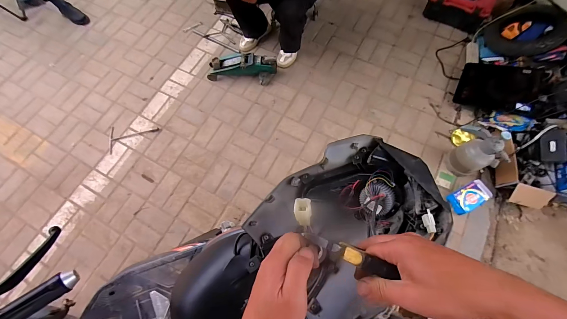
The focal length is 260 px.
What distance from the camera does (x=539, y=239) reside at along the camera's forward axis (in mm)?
1282

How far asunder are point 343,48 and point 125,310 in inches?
66.50

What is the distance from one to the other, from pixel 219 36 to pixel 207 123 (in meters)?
0.632

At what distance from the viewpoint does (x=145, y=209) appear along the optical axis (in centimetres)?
129.5

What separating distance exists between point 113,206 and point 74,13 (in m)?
1.336

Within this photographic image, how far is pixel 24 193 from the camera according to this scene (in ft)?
4.141

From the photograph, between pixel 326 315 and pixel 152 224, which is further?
pixel 152 224

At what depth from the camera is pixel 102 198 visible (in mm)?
1295

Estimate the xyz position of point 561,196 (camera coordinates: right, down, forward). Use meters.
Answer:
(1.409, 0.187, 1.299)

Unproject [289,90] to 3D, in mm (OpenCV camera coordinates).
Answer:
(37, -412, 1528)

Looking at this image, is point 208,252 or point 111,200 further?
point 111,200

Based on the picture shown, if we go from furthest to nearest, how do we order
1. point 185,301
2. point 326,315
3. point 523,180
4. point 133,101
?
point 133,101, point 523,180, point 185,301, point 326,315

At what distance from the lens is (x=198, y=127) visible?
57.61 inches

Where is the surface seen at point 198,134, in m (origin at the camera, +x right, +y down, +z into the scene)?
(-0.480, -0.143, 1.447)

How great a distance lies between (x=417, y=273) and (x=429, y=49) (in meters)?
1.808

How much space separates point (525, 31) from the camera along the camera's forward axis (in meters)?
1.549

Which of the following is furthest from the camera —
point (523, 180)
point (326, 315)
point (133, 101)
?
point (133, 101)

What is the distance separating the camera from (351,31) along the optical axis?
1.667 metres

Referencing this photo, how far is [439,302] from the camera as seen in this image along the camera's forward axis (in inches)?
8.82

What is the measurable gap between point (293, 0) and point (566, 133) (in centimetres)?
145.1

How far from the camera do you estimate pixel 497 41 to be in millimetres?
1530

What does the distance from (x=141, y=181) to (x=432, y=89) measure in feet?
5.639

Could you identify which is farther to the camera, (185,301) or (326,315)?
(185,301)
